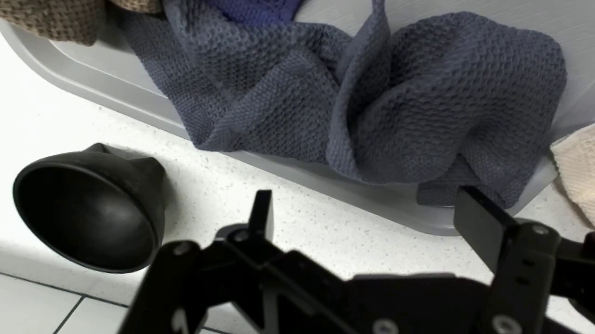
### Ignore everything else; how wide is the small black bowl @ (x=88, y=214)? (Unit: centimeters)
11.9

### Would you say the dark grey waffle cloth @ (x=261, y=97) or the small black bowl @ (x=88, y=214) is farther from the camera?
small black bowl

